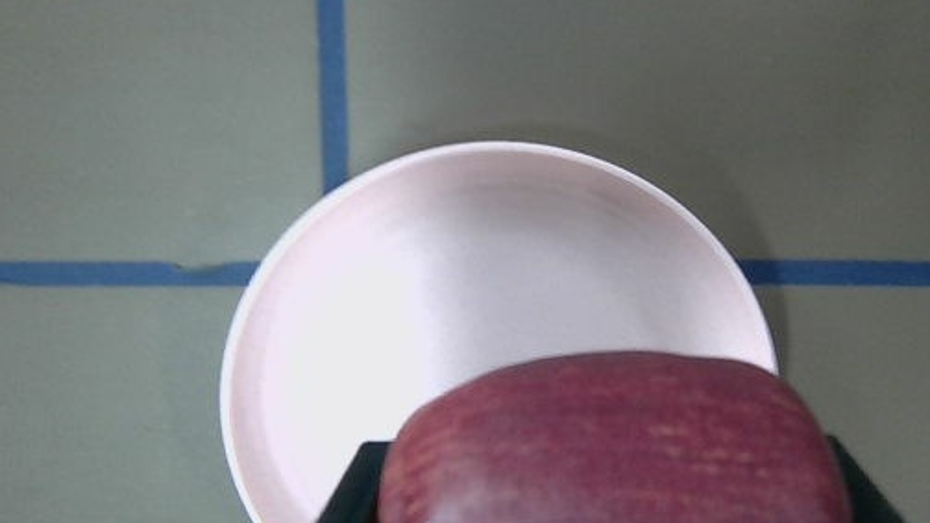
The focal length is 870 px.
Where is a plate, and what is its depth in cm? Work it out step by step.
Position in the image: (463, 261)
Edge pixels: (220, 389), (701, 225)
Size in the image = sqrt((701 - 220)^2 + (389 - 225)^2) = 508 px
Physical size: about 17.6 cm
Distance = focal length * physical size / size in the image = 870 * 17.6 / 508 = 30.1 cm
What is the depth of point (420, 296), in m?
0.318
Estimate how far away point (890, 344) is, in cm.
32.3
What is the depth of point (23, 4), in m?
0.306
